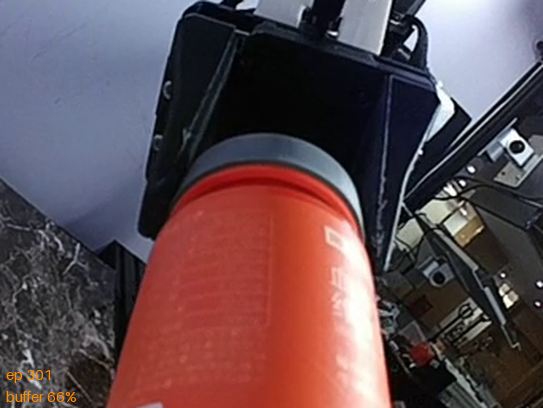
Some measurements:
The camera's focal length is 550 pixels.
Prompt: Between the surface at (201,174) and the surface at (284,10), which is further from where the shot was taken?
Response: the surface at (284,10)

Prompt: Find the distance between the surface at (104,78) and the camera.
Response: approximately 0.686 metres

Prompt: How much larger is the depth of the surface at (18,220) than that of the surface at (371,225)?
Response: approximately 0.463 metres

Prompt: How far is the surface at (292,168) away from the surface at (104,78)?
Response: approximately 0.625 metres

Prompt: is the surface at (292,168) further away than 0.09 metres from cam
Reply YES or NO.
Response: YES

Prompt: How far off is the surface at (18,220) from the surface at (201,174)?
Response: approximately 0.563 metres

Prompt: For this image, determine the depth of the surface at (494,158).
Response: approximately 0.886 metres

